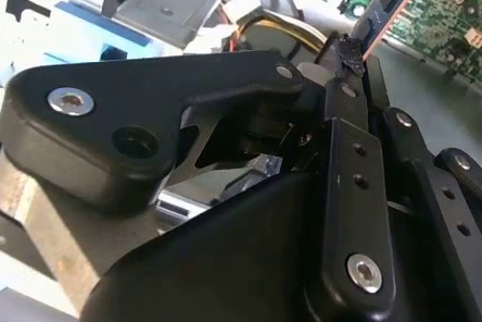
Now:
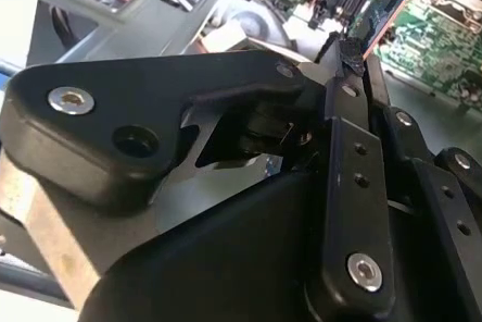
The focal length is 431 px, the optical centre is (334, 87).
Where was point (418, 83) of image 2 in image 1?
[410, 49]
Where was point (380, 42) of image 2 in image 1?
hidden
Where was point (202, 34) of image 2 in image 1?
[223, 2]
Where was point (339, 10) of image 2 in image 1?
out of view
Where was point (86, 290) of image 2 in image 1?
on the gripper
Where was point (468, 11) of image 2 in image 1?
out of view
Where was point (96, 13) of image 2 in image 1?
out of view
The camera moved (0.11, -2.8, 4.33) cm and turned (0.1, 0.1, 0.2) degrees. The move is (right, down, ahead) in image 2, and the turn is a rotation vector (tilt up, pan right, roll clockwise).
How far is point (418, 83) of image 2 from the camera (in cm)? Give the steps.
Same point in image 1: (410, 49)
Lens distortion: small
Without the rotation = (410, 49) rotated by (-0.1, -0.1, -0.2) degrees = (409, 50)
Parallax in y = 50 - 83 = -33 px
Pixels from centre = 50 - 87 = -37 px
Depth = (focal length * move down - pixels from centre * move ahead) / parallax = (431 * (-2.8) - (-37) * 4.33) / (-33) = (-1206.8 - (-160.21)) / (-33) = -1046.59 / (-33) = 31.7 cm
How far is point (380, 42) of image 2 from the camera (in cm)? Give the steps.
Same point in image 1: hidden, so can't triangulate
Estimated depth ~ 29.3 cm
